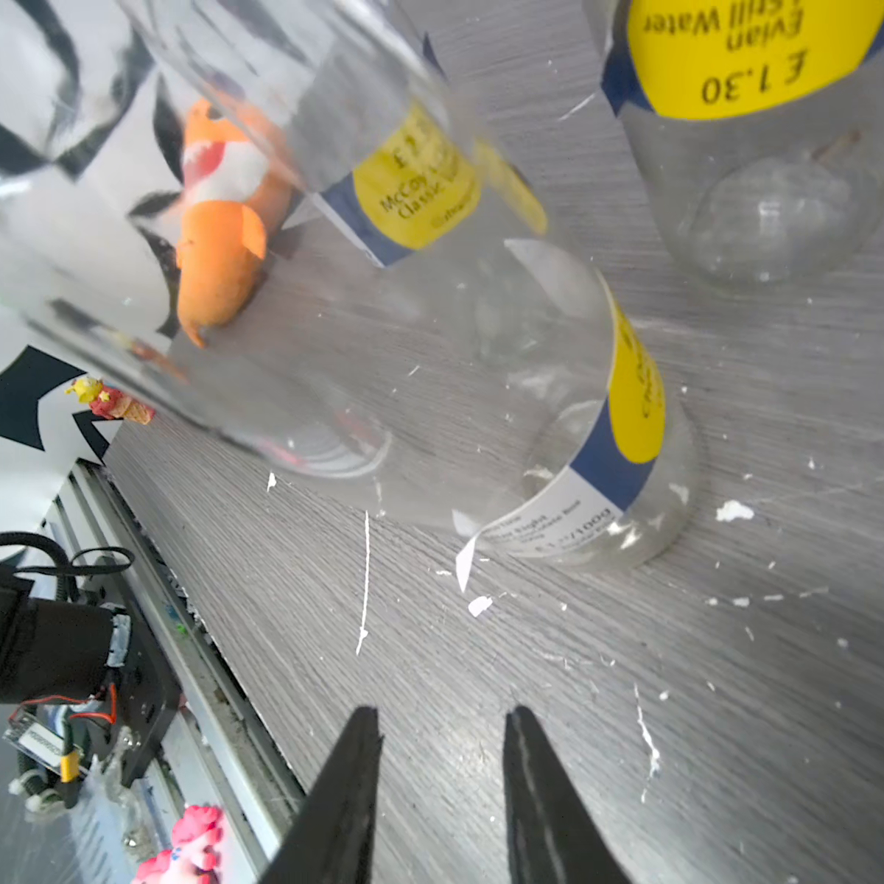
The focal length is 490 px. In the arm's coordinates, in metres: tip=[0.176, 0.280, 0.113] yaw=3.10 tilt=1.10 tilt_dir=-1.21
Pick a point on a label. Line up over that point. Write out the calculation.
Label: at (595, 486)
Spot straight below the gripper: (631, 732)
Offset right in the image ~ 0.027 m, after correcting for the viewing angle (in raw pixels, the point is left of the landing spot)
Offset up in the image ~ 0.048 m
Image right, in the arm's axes = (cos(yaw), sin(yaw)) = (cos(3.10), sin(3.10)) = (-0.999, 0.042)
Image up, in the arm's axes = (-sin(yaw), cos(yaw)) = (-0.042, -0.999)
Move = offset right * image right + offset up * image up = 0.027 * (-0.999, 0.042) + 0.048 * (-0.042, -0.999) = (-0.029, -0.047) m
New position = tip + move = (0.176, 0.280) + (-0.029, -0.047) = (0.147, 0.233) m
Length of the move = sqrt((-0.029)**2 + (-0.047)**2) = 0.055 m
Lined up already (within 0.02 m)? 0.055 >= 0.02, so no
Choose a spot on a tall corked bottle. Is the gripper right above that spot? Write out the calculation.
Tall corked bottle: at (752, 93)
Spot straight below the gripper: (631, 732)
Offset right in the image ~ 0.081 m
Offset up in the image ~ 0.121 m
Image right, in the arm's axes = (cos(yaw), sin(yaw)) = (cos(3.10), sin(3.10)) = (-0.999, 0.042)
Image up, in the arm's axes = (-sin(yaw), cos(yaw)) = (-0.042, -0.999)
Move = offset right * image right + offset up * image up = 0.081 * (-0.999, 0.042) + 0.121 * (-0.042, -0.999) = (-0.086, -0.117) m
New position = tip + move = (0.176, 0.280) + (-0.086, -0.117) = (0.090, 0.163) m
Length of the move = sqrt((-0.086)**2 + (-0.117)**2) = 0.145 m
Lined up (within 0.02 m)? 0.145 >= 0.02, so no
